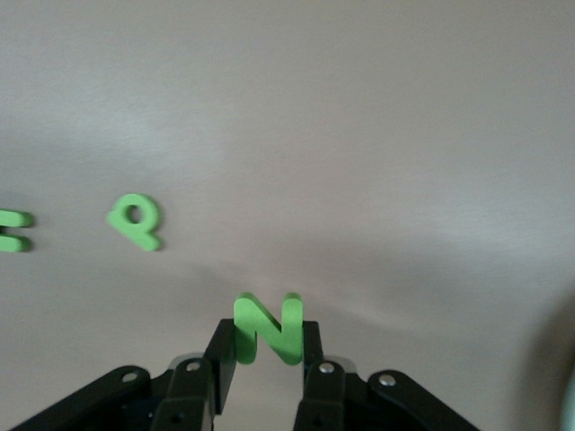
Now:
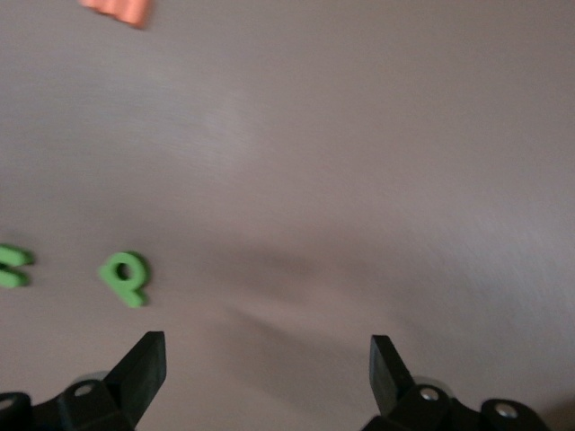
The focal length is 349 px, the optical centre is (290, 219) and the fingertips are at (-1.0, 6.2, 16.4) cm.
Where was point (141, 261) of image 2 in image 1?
[151, 202]
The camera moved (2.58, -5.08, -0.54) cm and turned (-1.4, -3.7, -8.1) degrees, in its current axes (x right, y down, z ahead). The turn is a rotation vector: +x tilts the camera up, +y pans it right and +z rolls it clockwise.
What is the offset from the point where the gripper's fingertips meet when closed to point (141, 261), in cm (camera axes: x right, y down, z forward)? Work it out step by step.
Same point in image 1: (151, 202)
Lens distortion: small
With the camera's turn undone = (151, 202) rotated by (1.4, 3.7, 8.1) degrees = (180, 176)
Shift in y = 176 - 261 = -85 px
Pixels from centre = 176 - 219 = -43 px
Depth = (focal length · move down - pixels from centre · move ahead) / shift = (349 · (-5.08) - (-43) · (-0.54)) / (-85) = (-1772.92 - 23.22) / (-85) = -1796.14 / (-85) = 21.1 cm
Right of the camera = (x - centre x) · depth / focal length = (141 - 290) · 21.1 / 349 = -9.0 cm
Down from the camera = (y - centre y) · depth / focal length = (261 - 219) · 21.1 / 349 = 2.5 cm
Offset = (right, down, depth) - fingertips = (-9.0, 2.5, 21.1) - (-1.0, 6.2, 16.4) = (-8.0, -3.7, 4.7) cm
Between the fingers? no
